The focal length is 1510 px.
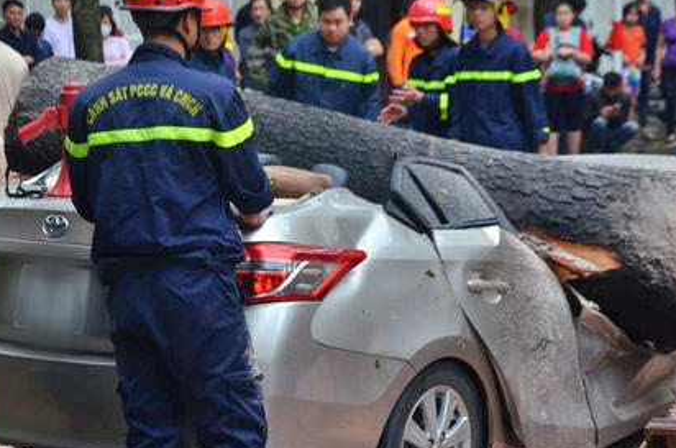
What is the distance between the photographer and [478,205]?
5.71 meters

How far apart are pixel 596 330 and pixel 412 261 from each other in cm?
126

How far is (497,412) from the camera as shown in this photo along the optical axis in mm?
5443

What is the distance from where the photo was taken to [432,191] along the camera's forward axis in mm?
5520

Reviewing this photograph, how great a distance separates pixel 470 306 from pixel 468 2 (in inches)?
152

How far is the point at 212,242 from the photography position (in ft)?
13.8

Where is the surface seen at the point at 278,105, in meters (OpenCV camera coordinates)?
(-0.30, -0.60, 7.64)

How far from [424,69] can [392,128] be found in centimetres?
228

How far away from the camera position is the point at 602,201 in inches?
244

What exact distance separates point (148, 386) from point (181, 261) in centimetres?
38

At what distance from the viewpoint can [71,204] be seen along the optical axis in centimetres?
478

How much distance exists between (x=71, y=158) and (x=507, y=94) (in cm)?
480

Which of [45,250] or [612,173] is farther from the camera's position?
[612,173]

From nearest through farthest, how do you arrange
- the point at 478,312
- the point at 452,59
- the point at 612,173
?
the point at 478,312, the point at 612,173, the point at 452,59

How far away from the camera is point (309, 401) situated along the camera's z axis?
4.58 meters

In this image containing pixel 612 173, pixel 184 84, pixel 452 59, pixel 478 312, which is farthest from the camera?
pixel 452 59

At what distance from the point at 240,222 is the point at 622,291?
2.12 m

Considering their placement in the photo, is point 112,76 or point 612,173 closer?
point 112,76

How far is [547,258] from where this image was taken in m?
5.96

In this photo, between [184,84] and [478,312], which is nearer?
[184,84]

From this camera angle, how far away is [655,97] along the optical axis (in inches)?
816

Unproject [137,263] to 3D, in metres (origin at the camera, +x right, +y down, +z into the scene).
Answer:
(-0.56, 0.11, 4.22)

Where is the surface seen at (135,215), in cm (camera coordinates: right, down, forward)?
(-57, -2, 421)
